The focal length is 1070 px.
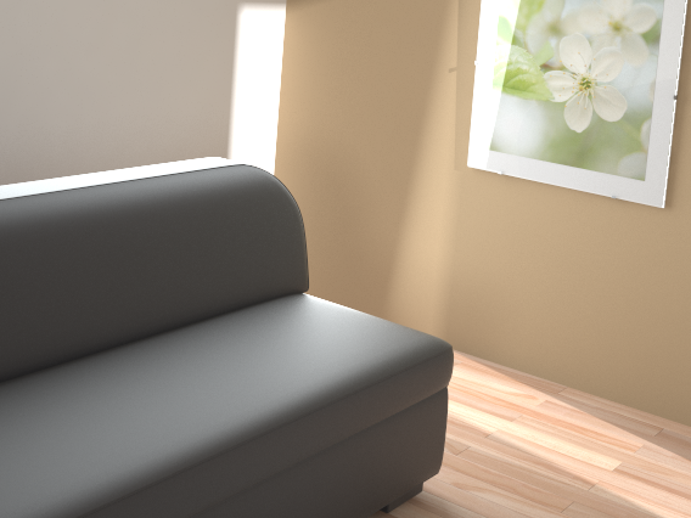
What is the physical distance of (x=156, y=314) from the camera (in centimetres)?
296

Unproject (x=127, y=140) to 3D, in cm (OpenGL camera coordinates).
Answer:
(-82, 45, -411)

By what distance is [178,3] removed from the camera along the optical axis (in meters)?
4.13

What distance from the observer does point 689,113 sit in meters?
3.55

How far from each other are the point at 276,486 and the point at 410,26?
2188 millimetres

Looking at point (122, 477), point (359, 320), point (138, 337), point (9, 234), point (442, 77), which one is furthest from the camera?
point (442, 77)

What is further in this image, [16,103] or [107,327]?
[16,103]

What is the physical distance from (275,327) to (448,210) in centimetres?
138

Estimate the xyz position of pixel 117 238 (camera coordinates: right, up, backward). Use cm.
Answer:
(-60, 6, -292)

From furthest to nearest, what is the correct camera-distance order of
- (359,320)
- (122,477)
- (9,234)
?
(359,320), (9,234), (122,477)

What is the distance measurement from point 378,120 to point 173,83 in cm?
84

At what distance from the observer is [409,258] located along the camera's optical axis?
441 centimetres

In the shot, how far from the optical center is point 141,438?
2386 millimetres

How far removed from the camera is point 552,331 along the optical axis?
405 cm

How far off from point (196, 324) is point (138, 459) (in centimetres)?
79

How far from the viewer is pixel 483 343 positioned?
4.26 metres

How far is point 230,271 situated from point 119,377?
59 cm

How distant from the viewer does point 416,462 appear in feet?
10.2

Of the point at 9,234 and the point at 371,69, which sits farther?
the point at 371,69

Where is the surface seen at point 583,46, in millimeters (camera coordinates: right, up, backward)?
(848, 751, -3718)

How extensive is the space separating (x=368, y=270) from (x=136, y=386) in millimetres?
2027

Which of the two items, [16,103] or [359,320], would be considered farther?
[16,103]

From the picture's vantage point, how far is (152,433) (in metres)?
2.41
